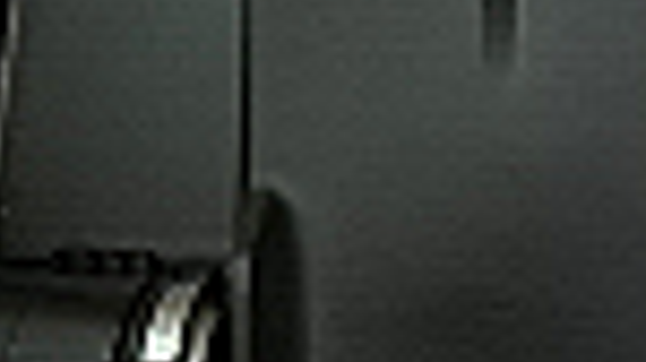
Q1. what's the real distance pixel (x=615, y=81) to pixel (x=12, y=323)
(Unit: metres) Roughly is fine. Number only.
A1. 0.32

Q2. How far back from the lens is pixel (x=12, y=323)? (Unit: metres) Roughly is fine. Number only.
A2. 0.36

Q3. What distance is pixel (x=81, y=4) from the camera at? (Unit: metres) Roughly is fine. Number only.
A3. 0.50

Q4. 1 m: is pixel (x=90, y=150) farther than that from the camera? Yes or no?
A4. no

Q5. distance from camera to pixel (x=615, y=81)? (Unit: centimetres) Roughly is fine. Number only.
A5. 42

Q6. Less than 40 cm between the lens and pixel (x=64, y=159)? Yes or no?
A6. no

